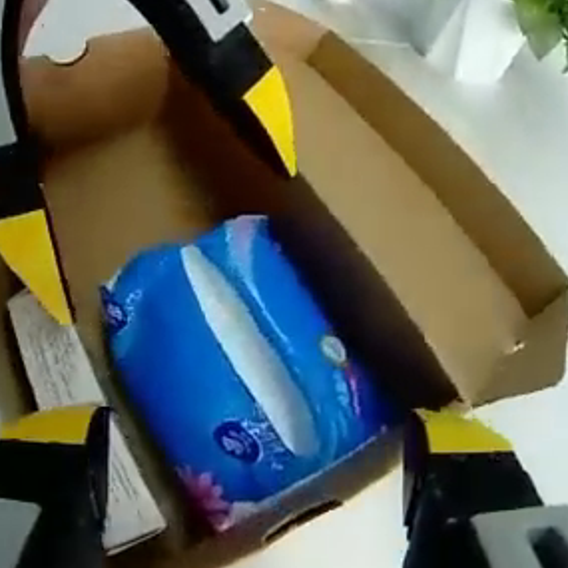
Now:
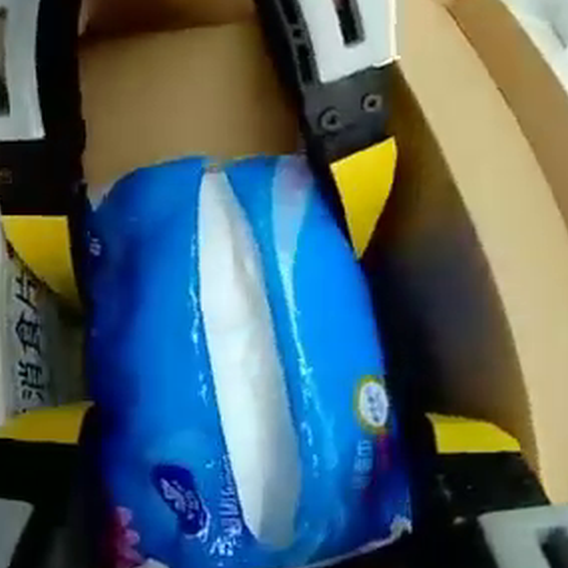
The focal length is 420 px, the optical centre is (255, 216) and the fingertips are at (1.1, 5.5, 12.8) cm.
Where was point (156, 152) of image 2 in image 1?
[139, 241]
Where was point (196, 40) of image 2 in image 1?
[134, 144]
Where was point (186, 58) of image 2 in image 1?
[131, 161]
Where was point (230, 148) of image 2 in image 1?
[192, 231]
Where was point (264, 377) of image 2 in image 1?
[263, 354]
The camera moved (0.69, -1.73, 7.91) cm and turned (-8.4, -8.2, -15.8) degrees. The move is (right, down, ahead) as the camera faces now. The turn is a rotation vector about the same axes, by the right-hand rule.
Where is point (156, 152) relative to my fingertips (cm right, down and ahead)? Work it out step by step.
Same point in image 1: (139, 241)
Lens distortion: too large to triangulate
Depth: about 19.3 cm
Right of the camera: about -4.7 cm
Down from the camera: about -3.1 cm
From the fingertips = (right, down, depth) - fingertips = (-4.7, -3.1, 19.3) - (1.1, 5.5, 12.8) = (-5.8, -8.6, 6.5) cm
If I closed now, would that point be between the fingertips? no
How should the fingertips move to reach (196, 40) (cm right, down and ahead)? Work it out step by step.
Same point in image 1: (134, 144)
Lens distortion: too large to triangulate
Depth: about 23.1 cm
Right of the camera: about -3.5 cm
Down from the camera: about -10.4 cm
From the fingertips = (right, down, depth) - fingertips = (-3.5, -10.4, 23.1) - (1.1, 5.5, 12.8) = (-4.6, -15.9, 10.3) cm
If I closed now, would that point be between the fingertips? no
